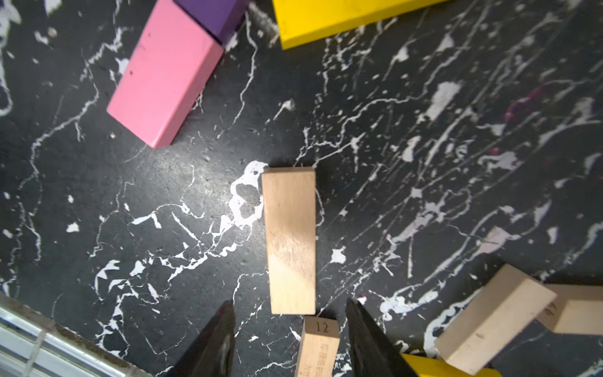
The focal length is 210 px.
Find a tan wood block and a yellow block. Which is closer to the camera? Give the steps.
Tan wood block: at (287, 183), depth ≈ 11.3 cm
Yellow block: at (308, 20), depth ≈ 9.3 cm
Compare the depths: 9.3 < 11.3
Answer: yellow block
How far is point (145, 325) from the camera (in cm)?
16.4
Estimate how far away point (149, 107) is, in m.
0.10
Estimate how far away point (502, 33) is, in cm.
10.4
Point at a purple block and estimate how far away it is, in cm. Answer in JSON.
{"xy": [218, 14], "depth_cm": 9.4}
